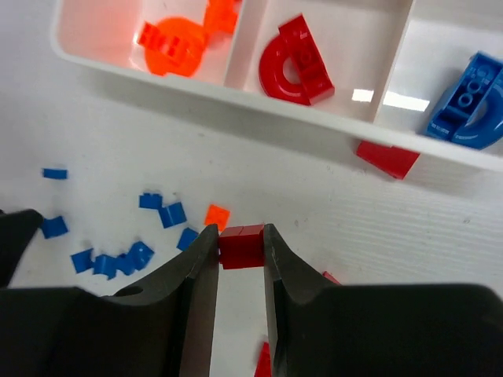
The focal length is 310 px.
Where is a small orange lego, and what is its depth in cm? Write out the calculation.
Location: (217, 215)
Edges: (207, 214), (227, 222)
Span in the image = √((227 - 207)² + (222 - 214)²) = 22 px
True span ≈ 1.6 cm
Distance = focal length · true span / span in the image = 310 · 1.6 / 22 = 22.5 cm
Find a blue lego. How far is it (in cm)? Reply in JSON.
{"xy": [53, 228], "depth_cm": 25.7}
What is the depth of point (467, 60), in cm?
18.1
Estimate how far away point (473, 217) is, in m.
0.190
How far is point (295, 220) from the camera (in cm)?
21.6
